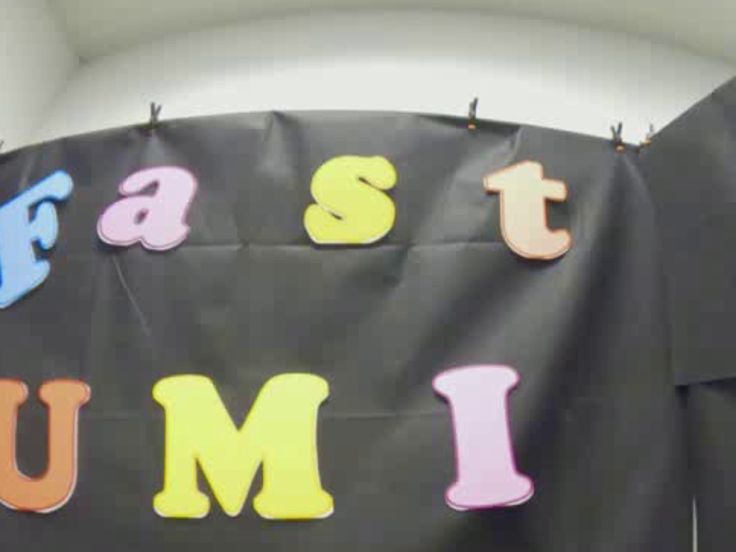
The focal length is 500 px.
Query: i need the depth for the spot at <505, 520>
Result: 75.0 centimetres.
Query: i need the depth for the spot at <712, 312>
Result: 76.4 centimetres.
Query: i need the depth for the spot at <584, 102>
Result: 133.4 centimetres.
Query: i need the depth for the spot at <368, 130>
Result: 119.1 centimetres.
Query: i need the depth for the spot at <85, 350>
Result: 93.1 centimetres.
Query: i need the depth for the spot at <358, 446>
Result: 85.2 centimetres.
